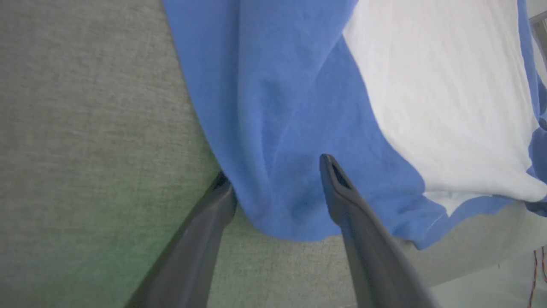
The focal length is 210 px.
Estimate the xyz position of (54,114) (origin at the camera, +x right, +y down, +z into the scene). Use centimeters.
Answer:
(-8.6, -1.3, 7.9)

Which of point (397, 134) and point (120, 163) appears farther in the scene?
point (397, 134)

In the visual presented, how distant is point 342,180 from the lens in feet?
0.30

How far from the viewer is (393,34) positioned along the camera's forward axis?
14.9 cm

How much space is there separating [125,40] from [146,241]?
0.09 meters

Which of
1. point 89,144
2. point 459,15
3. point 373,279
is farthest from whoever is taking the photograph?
point 459,15

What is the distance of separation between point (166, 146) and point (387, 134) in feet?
0.47

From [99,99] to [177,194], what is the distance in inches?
2.04

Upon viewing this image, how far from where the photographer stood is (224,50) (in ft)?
0.32

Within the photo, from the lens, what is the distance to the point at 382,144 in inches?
5.77

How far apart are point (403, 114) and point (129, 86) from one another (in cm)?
17.6

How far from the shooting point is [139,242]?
0.09m

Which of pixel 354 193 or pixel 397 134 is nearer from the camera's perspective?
pixel 354 193

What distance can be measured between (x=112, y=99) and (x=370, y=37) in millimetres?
154

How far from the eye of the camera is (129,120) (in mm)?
89

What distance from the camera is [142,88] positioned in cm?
9.1

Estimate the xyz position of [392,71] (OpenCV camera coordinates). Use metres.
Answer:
(0.088, -0.056, 0.152)

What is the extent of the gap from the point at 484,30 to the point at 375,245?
10.52 inches

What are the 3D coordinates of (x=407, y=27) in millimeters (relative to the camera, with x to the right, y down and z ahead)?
(102, -90, 154)

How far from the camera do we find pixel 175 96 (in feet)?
0.32

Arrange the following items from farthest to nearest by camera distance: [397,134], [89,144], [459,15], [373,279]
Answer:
[459,15]
[397,134]
[89,144]
[373,279]

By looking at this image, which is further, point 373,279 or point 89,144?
point 89,144

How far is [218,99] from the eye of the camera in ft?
0.31
